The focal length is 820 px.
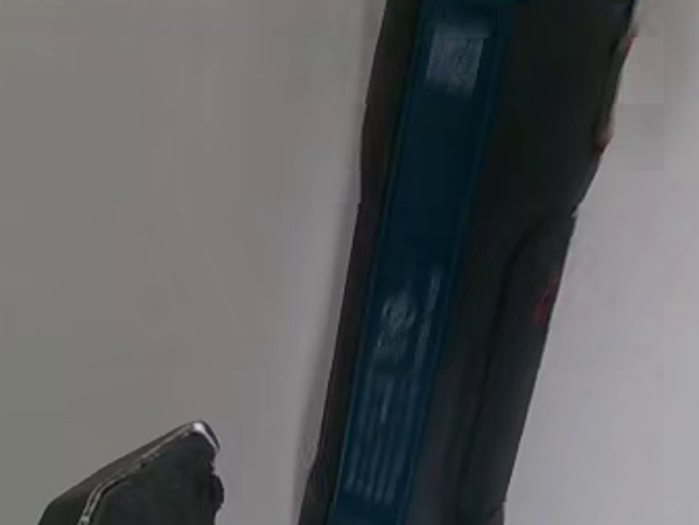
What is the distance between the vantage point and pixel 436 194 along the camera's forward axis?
115 mm

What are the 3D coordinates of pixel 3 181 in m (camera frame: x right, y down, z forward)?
(-0.068, -0.016, 0.166)

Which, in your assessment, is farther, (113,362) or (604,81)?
(113,362)

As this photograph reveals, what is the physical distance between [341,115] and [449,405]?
0.058m

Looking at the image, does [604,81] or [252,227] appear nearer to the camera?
[604,81]

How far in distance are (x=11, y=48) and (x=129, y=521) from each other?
0.108 m

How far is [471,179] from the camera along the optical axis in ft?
0.371

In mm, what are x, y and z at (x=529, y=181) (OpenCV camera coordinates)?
(25, -11, 114)

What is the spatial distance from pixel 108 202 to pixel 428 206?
0.075 m

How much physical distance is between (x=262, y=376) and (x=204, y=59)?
6.2cm

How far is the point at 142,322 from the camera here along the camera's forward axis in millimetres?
168

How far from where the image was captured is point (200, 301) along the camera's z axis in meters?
0.165

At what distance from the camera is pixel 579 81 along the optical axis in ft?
0.366

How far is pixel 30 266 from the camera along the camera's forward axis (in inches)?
6.69

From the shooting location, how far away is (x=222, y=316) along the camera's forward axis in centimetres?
16.4

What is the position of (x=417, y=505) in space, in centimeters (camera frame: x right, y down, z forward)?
(1.1, 3.9, 12.5)

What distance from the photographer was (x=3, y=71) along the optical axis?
161mm

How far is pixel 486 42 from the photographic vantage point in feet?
0.359

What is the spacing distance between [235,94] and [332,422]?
0.063m

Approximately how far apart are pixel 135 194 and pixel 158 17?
0.033 m
